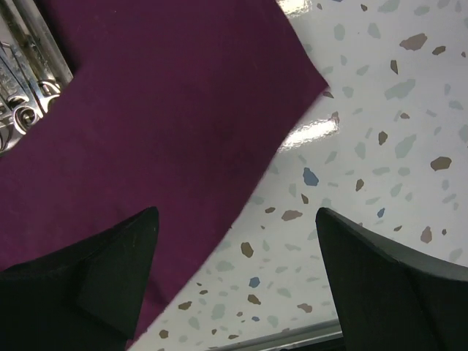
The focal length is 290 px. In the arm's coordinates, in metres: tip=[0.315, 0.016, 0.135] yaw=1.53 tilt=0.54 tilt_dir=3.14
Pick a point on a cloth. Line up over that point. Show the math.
Cloth: at (174, 115)
Going straight down, the gripper lands at: (241, 155)
Gap right in the picture ≈ -0.057 m
Gap up in the picture ≈ 0.037 m
Picture right, in the arm's axes = (cos(yaw), sin(yaw)) = (cos(1.53), sin(1.53)) = (0.041, 0.999)
Picture up, in the arm's axes = (-sin(yaw), cos(yaw)) = (-0.999, 0.041)
Move = gap right · picture right + gap up · picture up = -0.057 · (0.041, 0.999) + 0.037 · (-0.999, 0.041) = (-0.039, -0.055) m
New position = tip + move = (0.315, 0.016) + (-0.039, -0.055) = (0.276, -0.039) m
Distance to move = √((-0.039)² + (-0.055)²) = 0.067 m
Already lined up (within 0.02 m)? 0.067 ≥ 0.02, so no
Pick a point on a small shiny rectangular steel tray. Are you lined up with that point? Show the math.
Small shiny rectangular steel tray: at (34, 71)
Going straight down, the gripper lands at: (241, 155)
Gap right in the picture ≈ -0.174 m
Gap up in the picture ≈ 0.073 m
Picture right, in the arm's axes = (cos(yaw), sin(yaw)) = (cos(1.53), sin(1.53)) = (0.041, 0.999)
Picture up, in the arm's axes = (-sin(yaw), cos(yaw)) = (-0.999, 0.041)
Move = gap right · picture right + gap up · picture up = -0.174 · (0.041, 0.999) + 0.073 · (-0.999, 0.041) = (-0.080, -0.171) m
New position = tip + move = (0.315, 0.016) + (-0.080, -0.171) = (0.235, -0.155) m
Distance to move = √((-0.080)² + (-0.171)²) = 0.189 m
Lined up (within 0.02 m)? 0.189 ≥ 0.02, so no
